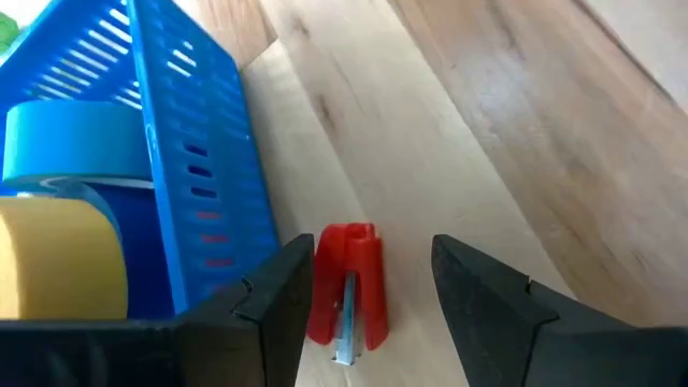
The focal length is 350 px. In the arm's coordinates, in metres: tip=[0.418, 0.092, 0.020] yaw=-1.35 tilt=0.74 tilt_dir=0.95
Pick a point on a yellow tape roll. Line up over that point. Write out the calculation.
Yellow tape roll: pixel (54, 263)
Going straight down, the gripper lands at: (382, 259)
Gap right in the image ≈ -0.059 m
Gap up in the image ≈ -0.001 m
Image right, in the arm's axes = (cos(yaw), sin(yaw)) = (cos(-1.35), sin(-1.35)) = (0.219, -0.976)
Image up, in the arm's axes = (-sin(yaw), cos(yaw)) = (0.976, 0.219)
Move = gap right × image right + gap up × image up = -0.059 × (0.219, -0.976) + (-0.001) × (0.976, 0.219) = (-0.014, 0.057) m
Target = tip + move = (0.418, 0.092) + (-0.014, 0.057) = (0.404, 0.149) m
Length of the move = √((-0.014)² + 0.057²) = 0.059 m
Lined up before moving (within 0.02 m)? 0.059 ≥ 0.02, so no
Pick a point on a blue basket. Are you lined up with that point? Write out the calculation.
Blue basket: pixel (205, 161)
Going straight down, the gripper lands at: (382, 259)
Gap right in the image ≈ -0.043 m
Gap up in the image ≈ 0.030 m
Image right, in the arm's axes = (cos(yaw), sin(yaw)) = (cos(-1.35), sin(-1.35)) = (0.219, -0.976)
Image up, in the arm's axes = (-sin(yaw), cos(yaw)) = (0.976, 0.219)
Move = gap right × image right + gap up × image up = -0.043 × (0.219, -0.976) + 0.030 × (0.976, 0.219) = (0.020, 0.049) m
Target = tip + move = (0.418, 0.092) + (0.020, 0.049) = (0.438, 0.141) m
Length of the move = √(0.020² + 0.049²) = 0.053 m
Lined up (within 0.02 m)? 0.053 ≥ 0.02, so no
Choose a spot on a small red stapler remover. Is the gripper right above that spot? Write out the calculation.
Small red stapler remover: pixel (349, 284)
Going straight down, the gripper lands at: (382, 259)
Gap right in the image ≈ -0.010 m
Gap up in the image ≈ -0.008 m
Image right, in the arm's axes = (cos(yaw), sin(yaw)) = (cos(-1.35), sin(-1.35)) = (0.219, -0.976)
Image up, in the arm's axes = (-sin(yaw), cos(yaw)) = (0.976, 0.219)
Move = gap right × image right + gap up × image up = -0.010 × (0.219, -0.976) + (-0.008) × (0.976, 0.219) = (-0.010, 0.008) m
Target = tip + move = (0.418, 0.092) + (-0.010, 0.008) = (0.408, 0.100) m
Length of the move = √((-0.010)² + 0.008²) = 0.013 m
Lined up (within 0.02 m)? 0.013 < 0.02, so yes
